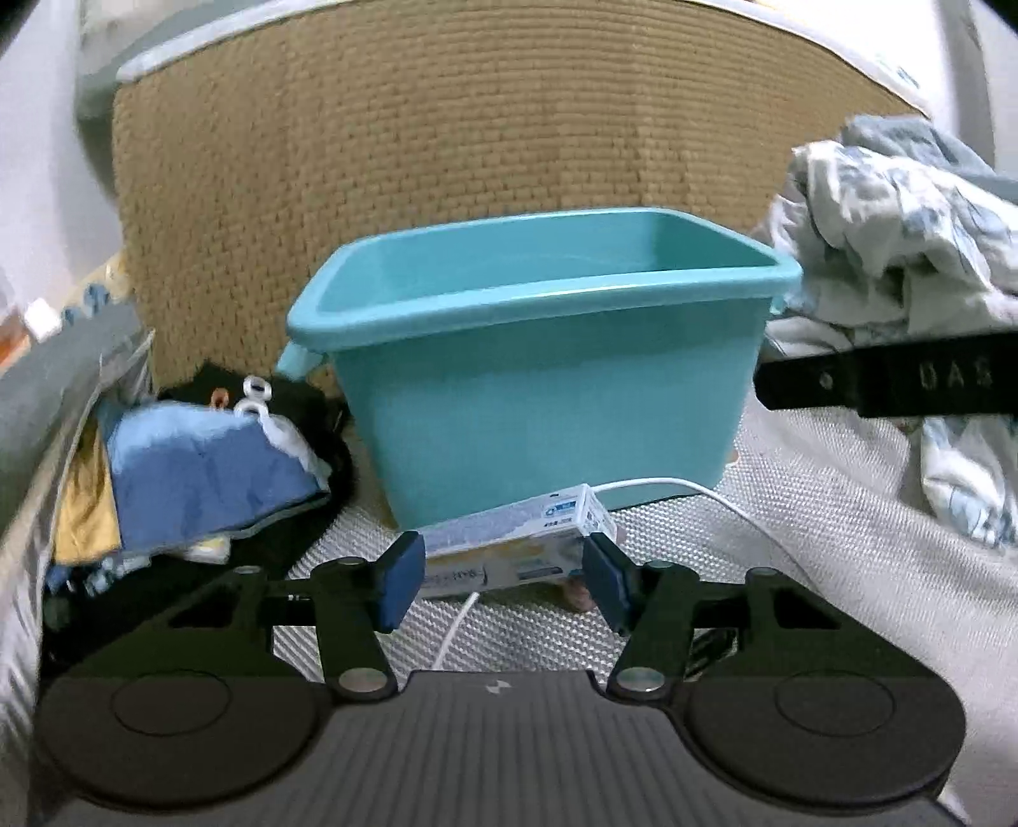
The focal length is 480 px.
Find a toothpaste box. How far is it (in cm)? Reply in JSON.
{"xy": [528, 541], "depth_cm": 19.2}
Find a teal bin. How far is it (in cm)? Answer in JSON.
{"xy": [507, 360], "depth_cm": 20.9}
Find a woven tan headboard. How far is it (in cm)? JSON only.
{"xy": [302, 136], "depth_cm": 34.4}
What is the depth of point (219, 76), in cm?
29.4
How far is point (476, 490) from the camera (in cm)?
25.6
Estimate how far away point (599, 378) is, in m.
0.223
